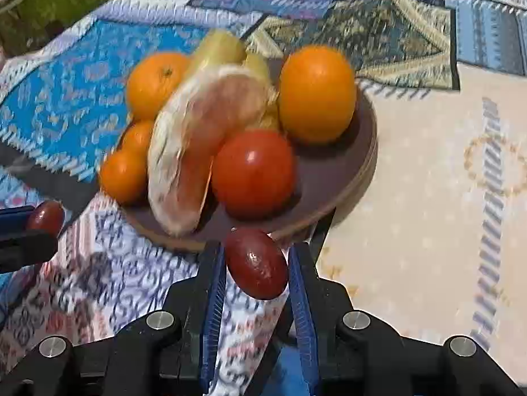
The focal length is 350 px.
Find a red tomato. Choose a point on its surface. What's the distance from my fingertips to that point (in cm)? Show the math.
Where the fingertips would meet: pixel (255, 266), depth ≈ 12.9 cm
Red tomato: pixel (255, 165), depth ≈ 18.7 cm
Ahead = object depth - fingertip depth = 18.7 - 12.9 = 5.8 cm
Right of the fingertips ≈ 0.0 cm
Down from the fingertips ≈ -3.9 cm
Distance = √(ahead² + right² + down²) = √(5.8² + 0.0² + (-3.9)²) = 7.0 cm
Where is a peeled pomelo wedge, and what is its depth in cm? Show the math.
Position in the image: (220, 100)
Edges: (152, 211), (239, 66)
Size in pixels = √((239 - 152)² + (211 - 66)²) = 169 px
Actual size ≈ 9.9 cm
Distance = focal length · actual size / size in pixels = 350 · 9.9 / 169 = 20.5 cm
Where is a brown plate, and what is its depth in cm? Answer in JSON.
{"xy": [331, 173], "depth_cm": 21.3}
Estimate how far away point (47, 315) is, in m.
0.188
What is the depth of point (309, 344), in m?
0.072
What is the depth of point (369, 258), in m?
0.183
